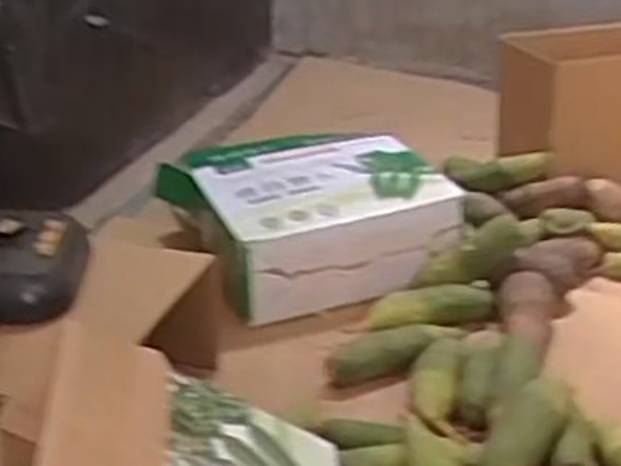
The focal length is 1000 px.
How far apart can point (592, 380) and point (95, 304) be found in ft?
2.064

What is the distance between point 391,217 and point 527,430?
48.3cm

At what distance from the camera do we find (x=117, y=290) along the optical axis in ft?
4.132

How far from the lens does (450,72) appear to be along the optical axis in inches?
102.77

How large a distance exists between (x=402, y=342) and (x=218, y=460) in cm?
58.0

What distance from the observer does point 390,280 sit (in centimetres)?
151.4

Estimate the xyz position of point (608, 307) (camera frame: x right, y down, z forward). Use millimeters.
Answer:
(450, 111, 1507)

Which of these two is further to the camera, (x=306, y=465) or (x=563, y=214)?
(x=563, y=214)

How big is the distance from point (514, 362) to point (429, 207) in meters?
0.309

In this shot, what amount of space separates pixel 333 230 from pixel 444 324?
20.6 cm

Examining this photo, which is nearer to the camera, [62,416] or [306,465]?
[62,416]

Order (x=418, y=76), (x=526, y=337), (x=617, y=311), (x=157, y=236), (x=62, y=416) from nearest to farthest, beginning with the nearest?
(x=62, y=416), (x=526, y=337), (x=617, y=311), (x=157, y=236), (x=418, y=76)

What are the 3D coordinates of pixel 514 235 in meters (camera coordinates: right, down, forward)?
(0.306, 0.003, 1.492)

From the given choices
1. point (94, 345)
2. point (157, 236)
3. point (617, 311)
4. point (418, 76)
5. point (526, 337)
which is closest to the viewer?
point (94, 345)

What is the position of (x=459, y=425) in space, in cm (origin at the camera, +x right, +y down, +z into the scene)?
(17.5, 22.6, 118.9)

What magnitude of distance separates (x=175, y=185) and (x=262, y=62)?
3.407 feet

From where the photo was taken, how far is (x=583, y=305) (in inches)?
58.93

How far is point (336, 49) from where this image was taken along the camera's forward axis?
256.8 centimetres

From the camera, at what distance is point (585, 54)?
5.800 feet

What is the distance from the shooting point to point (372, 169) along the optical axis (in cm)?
160.3

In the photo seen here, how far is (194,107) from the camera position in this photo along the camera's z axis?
2.446 metres

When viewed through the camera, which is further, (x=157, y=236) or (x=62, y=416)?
(x=157, y=236)

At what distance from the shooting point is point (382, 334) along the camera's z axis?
135.4 centimetres
